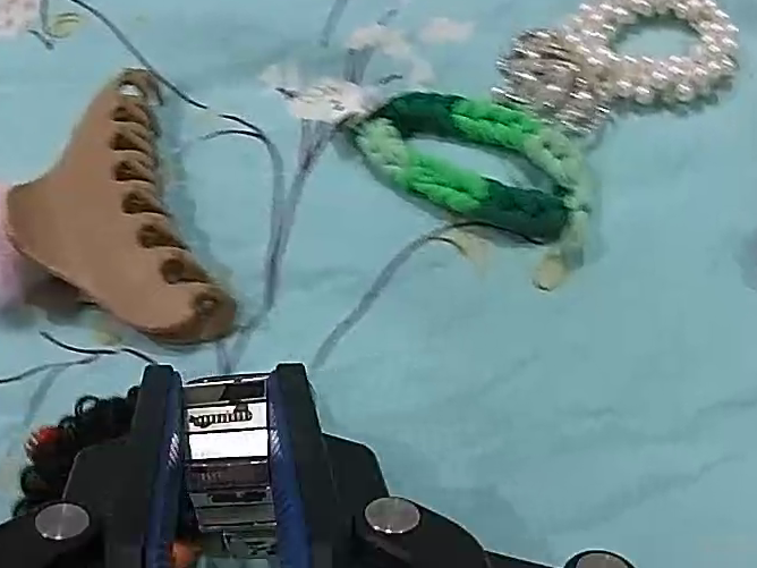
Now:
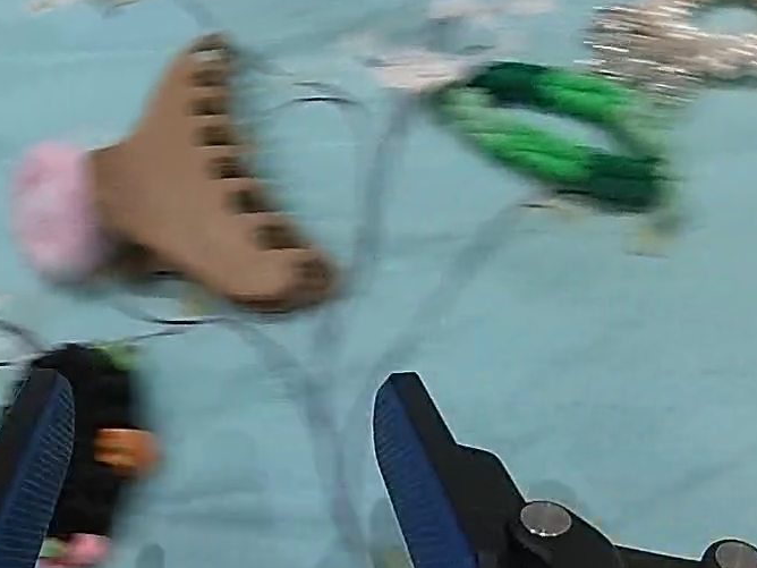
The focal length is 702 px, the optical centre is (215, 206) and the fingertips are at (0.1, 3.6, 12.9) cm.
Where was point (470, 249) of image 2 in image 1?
[372, 283]
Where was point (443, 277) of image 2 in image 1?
[343, 310]
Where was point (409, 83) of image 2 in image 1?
[322, 114]
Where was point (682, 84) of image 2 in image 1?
[599, 111]
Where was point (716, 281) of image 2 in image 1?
[626, 316]
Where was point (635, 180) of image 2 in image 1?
[540, 213]
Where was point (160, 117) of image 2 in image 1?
[81, 151]
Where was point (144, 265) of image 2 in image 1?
[64, 295]
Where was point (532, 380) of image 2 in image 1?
[428, 417]
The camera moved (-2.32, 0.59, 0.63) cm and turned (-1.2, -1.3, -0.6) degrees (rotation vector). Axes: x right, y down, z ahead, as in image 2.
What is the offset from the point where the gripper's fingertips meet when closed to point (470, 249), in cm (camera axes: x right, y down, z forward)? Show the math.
In image 1: (372, 283)
Lens distortion: too large to triangulate
Depth by eye ≈ 18.8 cm
Right of the camera ≈ 7.2 cm
Down from the camera ≈ 1.2 cm
Offset = (right, down, depth) - fingertips = (7.2, 1.2, 18.8) - (0.1, 3.6, 12.9) = (7.1, -2.4, 5.9) cm
Between the fingers? no
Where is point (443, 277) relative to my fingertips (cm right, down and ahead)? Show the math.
In image 1: (343, 310)
Lens distortion: too large to triangulate
Depth by eye ≈ 18.7 cm
Right of the camera ≈ 6.3 cm
Down from the camera ≈ 2.0 cm
Offset = (right, down, depth) - fingertips = (6.3, 2.0, 18.7) - (0.1, 3.6, 12.9) = (6.2, -1.6, 5.8) cm
Between the fingers? no
